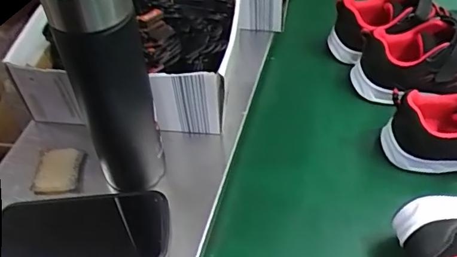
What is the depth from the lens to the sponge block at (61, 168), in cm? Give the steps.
Edges: (32, 190), (84, 152)
Real span across the line of sight ≈ 6.9 cm
Apparent span = √((84 − 32)² + (190 − 152)²) = 64 px
Focal length ≈ 460 px
Distance = focal length × real span ÷ apparent span = 460 × 6.9 ÷ 64 = 49.6 cm
